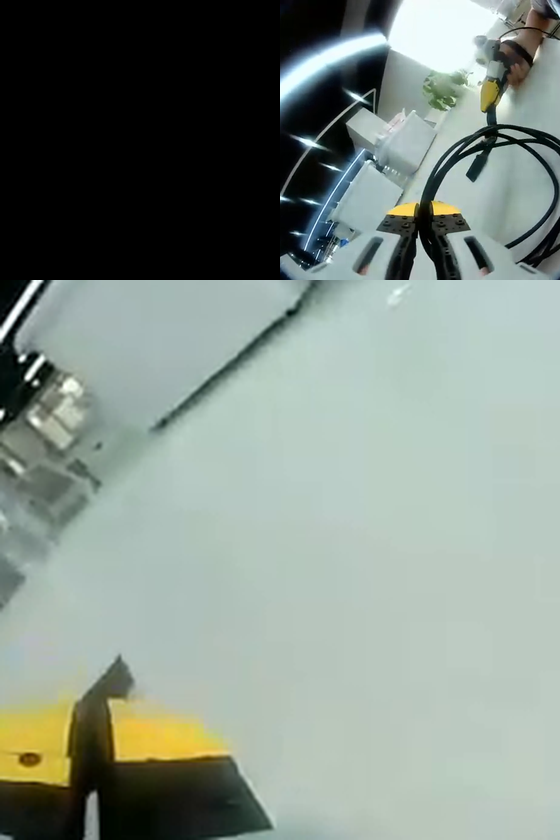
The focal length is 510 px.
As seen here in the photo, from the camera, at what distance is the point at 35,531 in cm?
53.0

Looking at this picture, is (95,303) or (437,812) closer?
(437,812)

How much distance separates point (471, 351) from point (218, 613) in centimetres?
15.7

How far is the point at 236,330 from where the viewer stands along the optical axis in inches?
25.40

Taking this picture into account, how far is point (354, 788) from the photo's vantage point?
0.108m

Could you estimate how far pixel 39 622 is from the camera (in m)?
0.422

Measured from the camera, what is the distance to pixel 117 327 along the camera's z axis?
2.119 ft

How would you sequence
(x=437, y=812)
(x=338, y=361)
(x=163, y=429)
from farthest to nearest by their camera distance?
(x=163, y=429) → (x=338, y=361) → (x=437, y=812)

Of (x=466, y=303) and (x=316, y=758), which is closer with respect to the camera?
(x=316, y=758)

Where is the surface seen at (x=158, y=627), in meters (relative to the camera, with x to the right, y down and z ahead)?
(-0.058, 0.034, 0.247)

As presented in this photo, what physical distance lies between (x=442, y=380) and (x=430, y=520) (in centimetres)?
8.7

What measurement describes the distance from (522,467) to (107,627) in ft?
0.794

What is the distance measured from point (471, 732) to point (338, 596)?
76 millimetres

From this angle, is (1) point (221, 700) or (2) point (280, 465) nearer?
(1) point (221, 700)

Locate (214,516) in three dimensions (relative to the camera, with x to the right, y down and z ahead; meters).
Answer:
(-0.040, -0.027, 0.310)

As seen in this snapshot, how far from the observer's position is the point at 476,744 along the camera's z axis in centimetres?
9.5

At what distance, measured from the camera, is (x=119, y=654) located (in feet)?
0.828

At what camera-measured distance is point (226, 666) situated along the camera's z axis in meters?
0.181

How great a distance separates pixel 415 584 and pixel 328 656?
0.032 metres

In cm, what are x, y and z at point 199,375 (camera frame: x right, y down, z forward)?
(-11.0, -26.6, 70.4)

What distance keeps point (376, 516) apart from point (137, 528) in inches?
11.65

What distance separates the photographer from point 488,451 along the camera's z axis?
0.157 metres

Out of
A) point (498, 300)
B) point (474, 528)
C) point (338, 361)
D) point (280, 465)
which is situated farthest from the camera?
point (338, 361)
